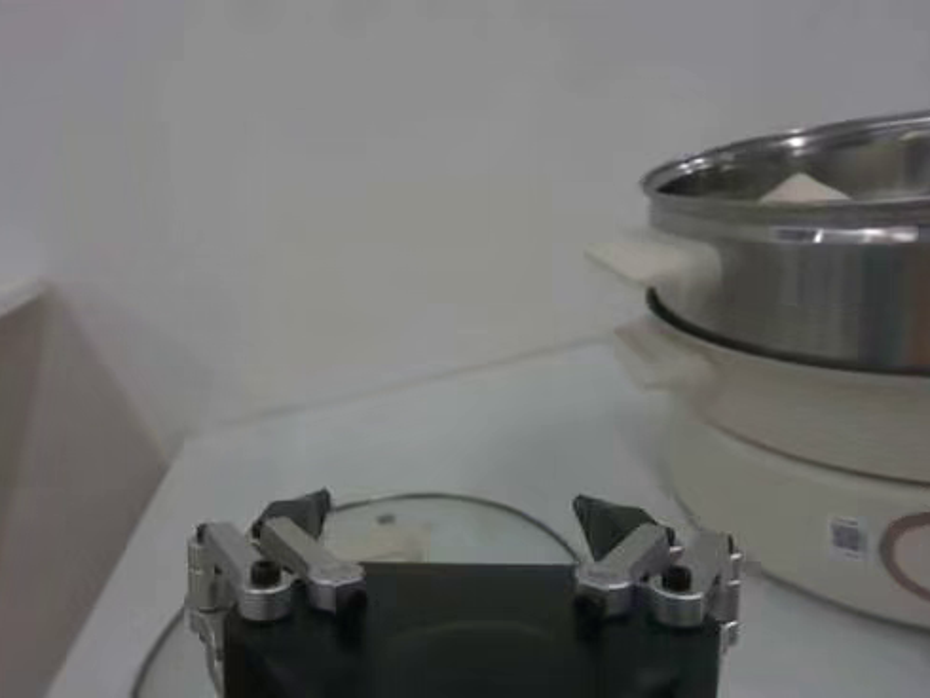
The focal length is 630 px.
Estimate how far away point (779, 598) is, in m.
0.354
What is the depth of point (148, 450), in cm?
71.3
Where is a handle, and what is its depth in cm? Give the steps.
Location: (665, 367)
Opposite edges: (638, 386), (674, 339)
Apparent size = √((674 − 638)² + (386 − 339)²) = 59 px
Actual size ≈ 3.6 cm
Distance from the camera = focal length × actual size / apparent size = 630 × 3.6 / 59 = 38.4 cm
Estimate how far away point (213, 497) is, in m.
0.568
